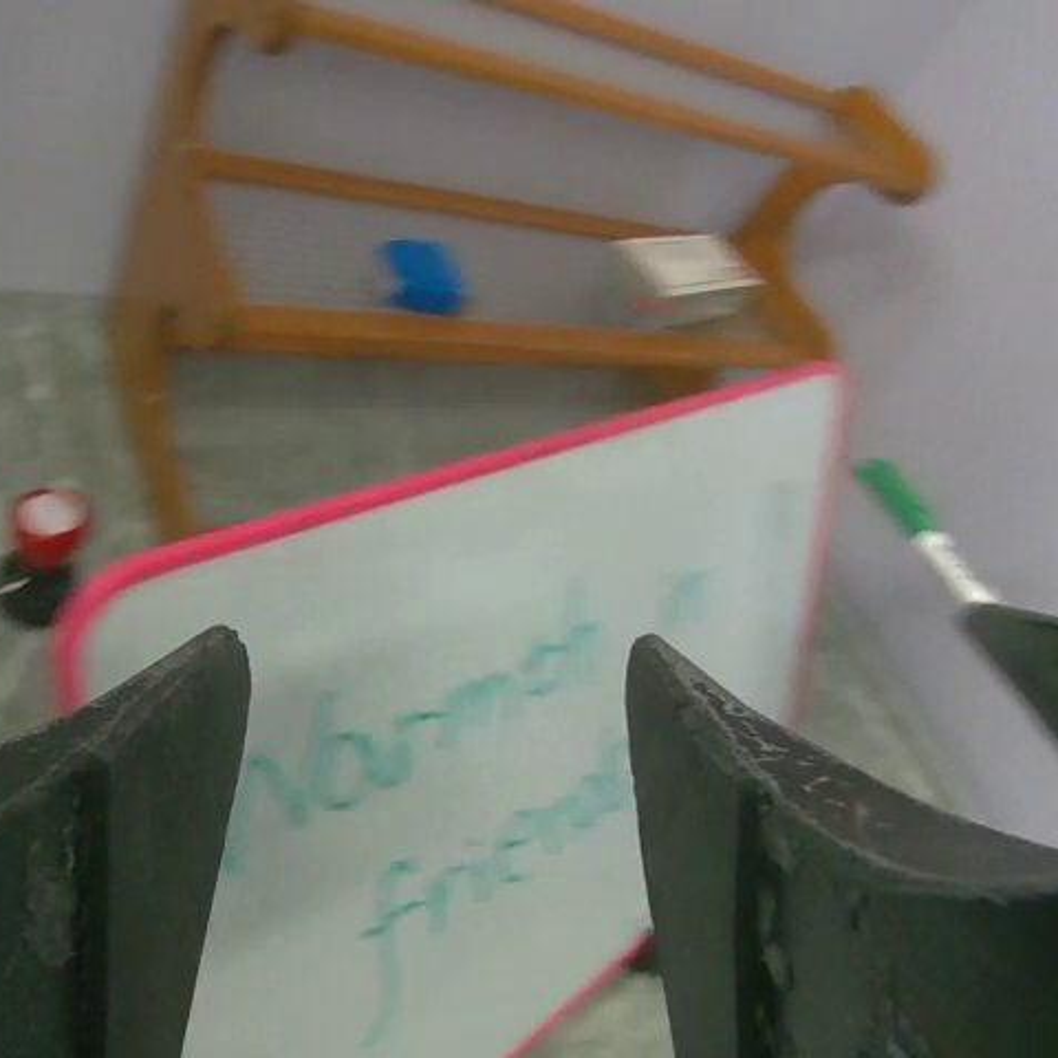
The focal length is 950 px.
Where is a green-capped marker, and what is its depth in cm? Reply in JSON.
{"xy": [878, 472], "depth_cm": 40.8}
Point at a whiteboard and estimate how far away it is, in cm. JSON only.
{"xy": [435, 600], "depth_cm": 32.2}
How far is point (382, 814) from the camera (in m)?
0.330
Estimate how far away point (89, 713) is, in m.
0.105
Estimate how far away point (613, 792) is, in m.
0.443
